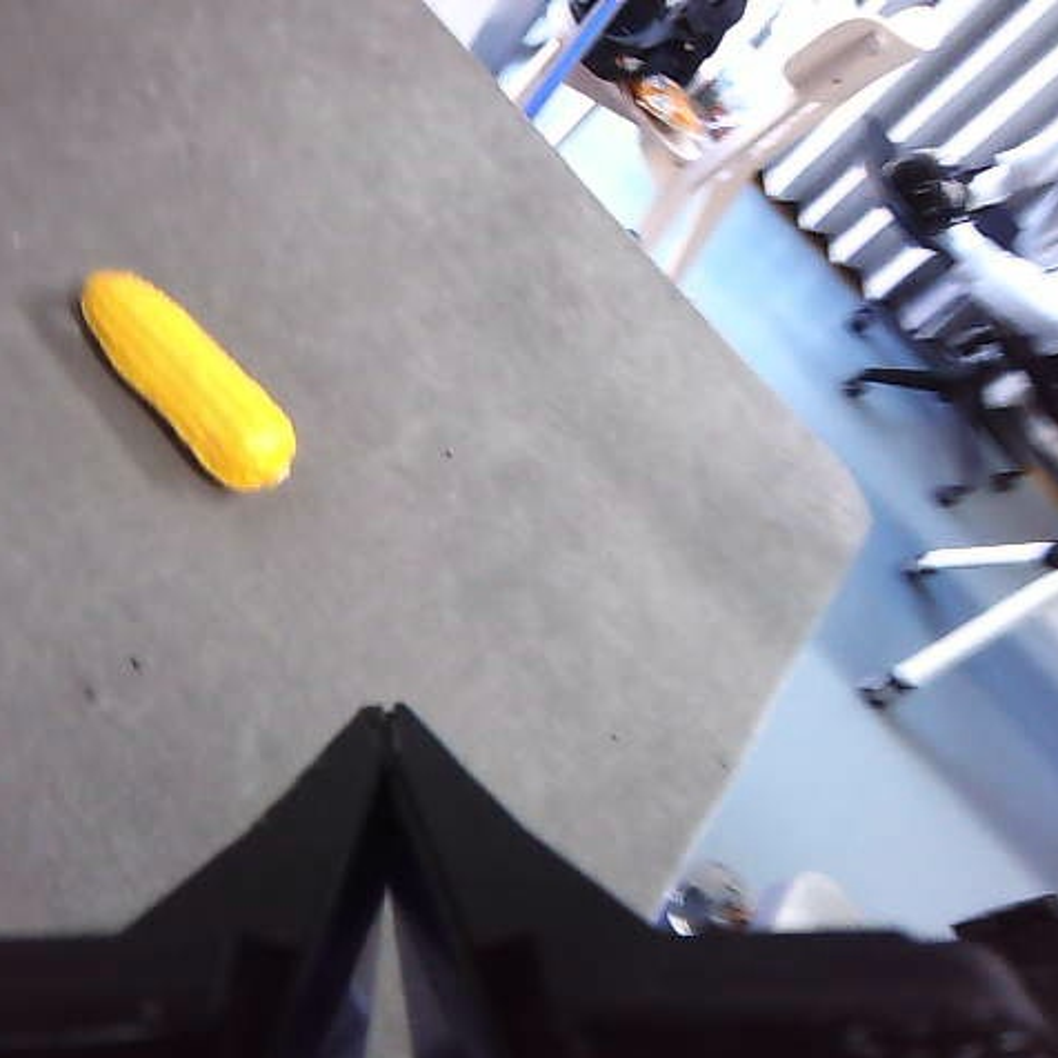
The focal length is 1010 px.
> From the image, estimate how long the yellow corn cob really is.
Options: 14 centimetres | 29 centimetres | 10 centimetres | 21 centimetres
14 centimetres
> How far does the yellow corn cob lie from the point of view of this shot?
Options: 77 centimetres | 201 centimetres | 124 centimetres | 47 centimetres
47 centimetres
